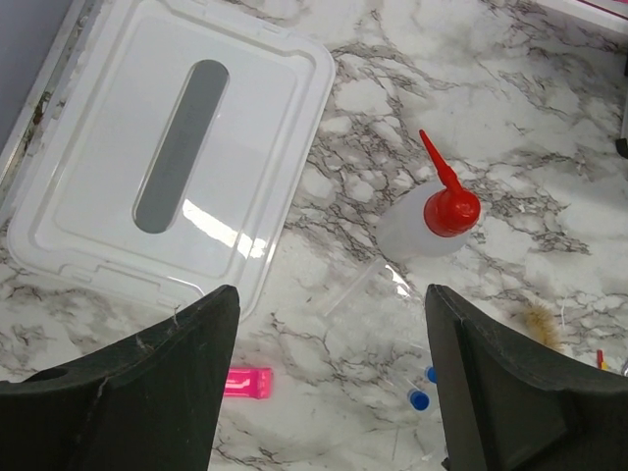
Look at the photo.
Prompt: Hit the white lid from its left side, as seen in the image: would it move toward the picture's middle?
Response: yes

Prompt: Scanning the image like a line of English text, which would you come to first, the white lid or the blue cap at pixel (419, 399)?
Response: the white lid

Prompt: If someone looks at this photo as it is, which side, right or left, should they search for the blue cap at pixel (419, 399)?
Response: right

